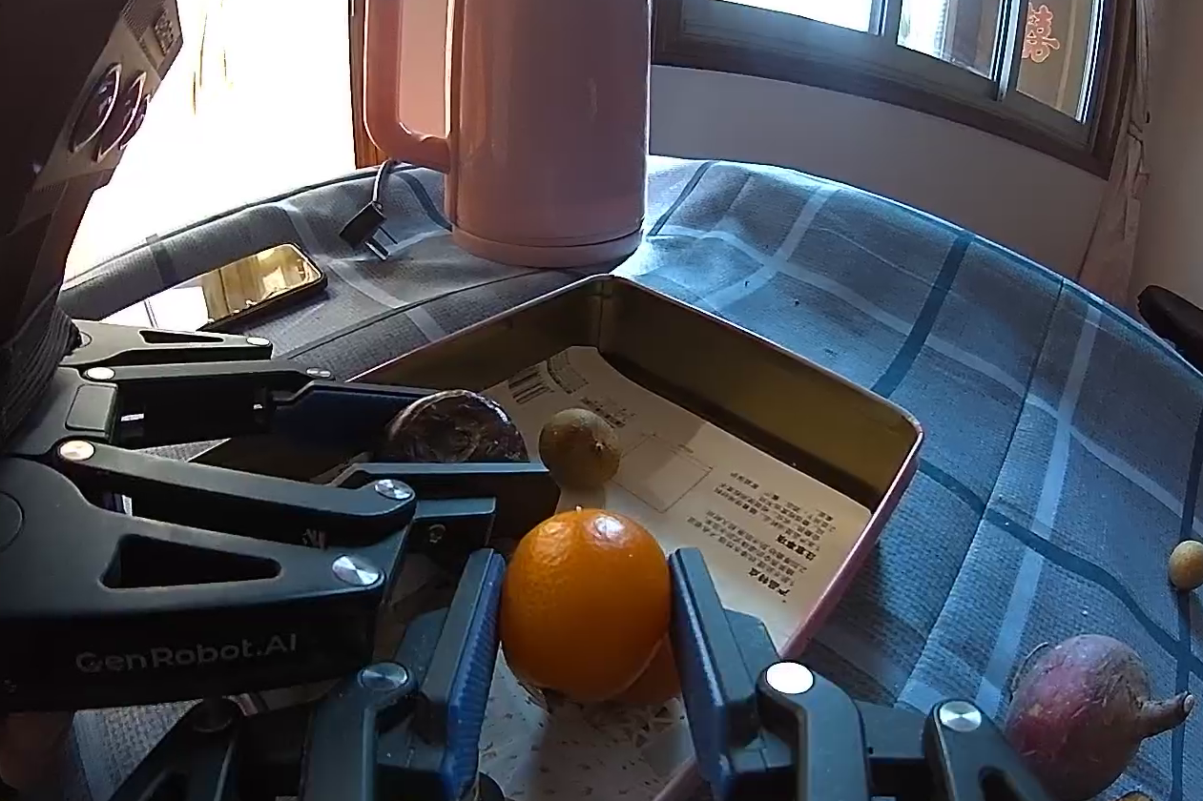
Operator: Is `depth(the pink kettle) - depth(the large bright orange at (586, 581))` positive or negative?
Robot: Positive
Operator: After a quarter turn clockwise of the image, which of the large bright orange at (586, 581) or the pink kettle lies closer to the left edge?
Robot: The large bright orange
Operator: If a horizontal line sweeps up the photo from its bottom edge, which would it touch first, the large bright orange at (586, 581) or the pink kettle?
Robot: The large bright orange
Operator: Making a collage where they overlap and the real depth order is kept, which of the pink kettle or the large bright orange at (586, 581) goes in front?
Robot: The large bright orange
